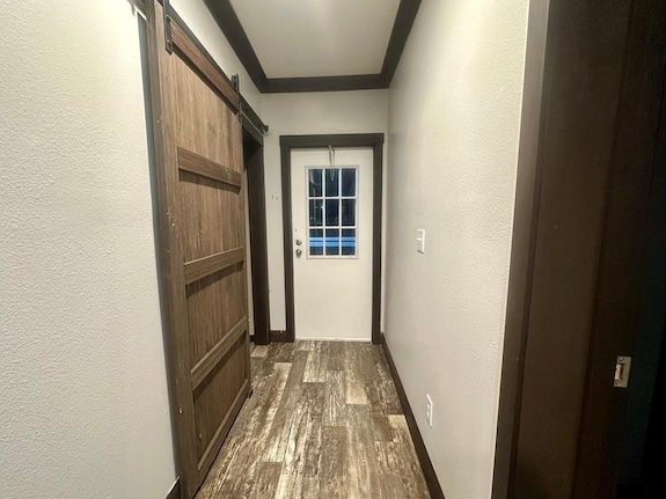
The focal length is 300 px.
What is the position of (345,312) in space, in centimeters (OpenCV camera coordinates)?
(12, 64, 306)

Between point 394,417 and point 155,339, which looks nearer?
point 155,339

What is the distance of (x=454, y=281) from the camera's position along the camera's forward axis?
3.78ft

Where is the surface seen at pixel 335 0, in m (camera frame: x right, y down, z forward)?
(0.01, -1.38, 1.71)

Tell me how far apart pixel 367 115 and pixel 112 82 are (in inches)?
88.5

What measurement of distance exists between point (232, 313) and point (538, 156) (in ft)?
5.50

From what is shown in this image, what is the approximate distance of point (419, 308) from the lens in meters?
1.64

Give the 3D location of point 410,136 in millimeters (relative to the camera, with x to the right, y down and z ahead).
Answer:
(474, -698, 1894)

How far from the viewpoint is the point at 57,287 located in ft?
2.34

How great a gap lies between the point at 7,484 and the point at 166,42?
135 cm

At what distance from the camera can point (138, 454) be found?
1.01 m

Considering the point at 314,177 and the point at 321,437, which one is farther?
the point at 314,177

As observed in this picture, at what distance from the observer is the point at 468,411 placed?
1.00 m

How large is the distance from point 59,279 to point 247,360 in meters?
1.55

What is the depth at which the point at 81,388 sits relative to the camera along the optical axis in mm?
781

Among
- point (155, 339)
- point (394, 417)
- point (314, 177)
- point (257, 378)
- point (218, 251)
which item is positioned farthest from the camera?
point (314, 177)

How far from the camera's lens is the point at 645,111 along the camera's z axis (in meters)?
0.60

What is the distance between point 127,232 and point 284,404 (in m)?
1.58

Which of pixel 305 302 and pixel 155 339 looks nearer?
pixel 155 339

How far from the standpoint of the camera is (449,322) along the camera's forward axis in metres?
1.18

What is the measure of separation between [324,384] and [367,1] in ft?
8.18

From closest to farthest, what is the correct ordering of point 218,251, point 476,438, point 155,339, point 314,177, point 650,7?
point 650,7 < point 476,438 < point 155,339 < point 218,251 < point 314,177

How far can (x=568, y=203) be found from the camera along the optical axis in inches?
25.1
